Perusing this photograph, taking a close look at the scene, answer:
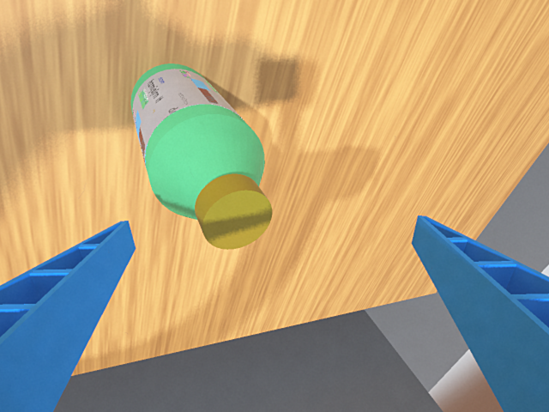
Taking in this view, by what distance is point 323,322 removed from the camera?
77.7 centimetres

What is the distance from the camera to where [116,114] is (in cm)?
21.6

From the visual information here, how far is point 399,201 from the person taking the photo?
0.416 meters

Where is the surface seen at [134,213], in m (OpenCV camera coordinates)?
(-0.117, 0.006, 0.265)

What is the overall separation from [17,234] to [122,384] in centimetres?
41.7

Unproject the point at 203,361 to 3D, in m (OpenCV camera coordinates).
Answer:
(-0.136, 0.299, 0.609)

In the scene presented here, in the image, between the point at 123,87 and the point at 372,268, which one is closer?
the point at 123,87

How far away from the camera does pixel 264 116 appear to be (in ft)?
0.865

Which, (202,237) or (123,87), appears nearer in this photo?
(123,87)

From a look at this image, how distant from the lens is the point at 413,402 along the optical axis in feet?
2.167

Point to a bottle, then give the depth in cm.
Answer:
[201, 155], 13.5 cm

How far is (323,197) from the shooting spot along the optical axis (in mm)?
351

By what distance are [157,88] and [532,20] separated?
390 mm

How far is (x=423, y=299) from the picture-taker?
2598mm

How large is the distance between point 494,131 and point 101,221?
47.2cm

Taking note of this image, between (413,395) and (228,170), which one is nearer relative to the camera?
(228,170)

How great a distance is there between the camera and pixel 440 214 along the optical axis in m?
0.481

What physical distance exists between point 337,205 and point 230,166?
0.251m
